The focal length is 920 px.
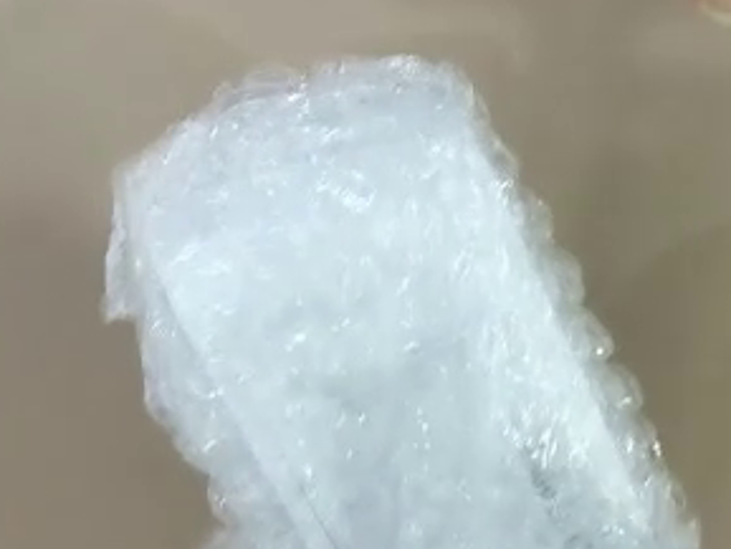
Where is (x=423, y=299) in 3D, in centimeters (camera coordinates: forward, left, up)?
(11.7, -0.7, -0.3)

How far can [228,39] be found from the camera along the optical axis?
0.627 ft

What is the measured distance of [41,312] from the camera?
8.00 inches

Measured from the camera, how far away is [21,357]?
0.205 m

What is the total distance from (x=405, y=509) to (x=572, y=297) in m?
0.092

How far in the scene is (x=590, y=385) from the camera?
4.78 inches

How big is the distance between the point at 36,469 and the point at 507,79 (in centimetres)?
14.2

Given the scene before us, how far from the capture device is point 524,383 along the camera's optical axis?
119 mm

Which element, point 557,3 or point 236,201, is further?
point 557,3

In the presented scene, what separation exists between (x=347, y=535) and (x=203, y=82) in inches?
4.32

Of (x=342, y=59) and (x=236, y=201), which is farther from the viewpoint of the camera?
(x=342, y=59)

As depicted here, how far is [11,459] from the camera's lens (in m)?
0.210

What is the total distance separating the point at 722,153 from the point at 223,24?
11.2 centimetres

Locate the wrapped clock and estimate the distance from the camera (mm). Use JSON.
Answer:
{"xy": [416, 497], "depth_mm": 120}

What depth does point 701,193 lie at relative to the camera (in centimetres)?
19.3

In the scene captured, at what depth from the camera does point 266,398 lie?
0.387 feet

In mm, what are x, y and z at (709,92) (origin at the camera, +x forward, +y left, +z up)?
(189, -74, 41)

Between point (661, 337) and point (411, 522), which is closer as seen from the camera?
point (411, 522)
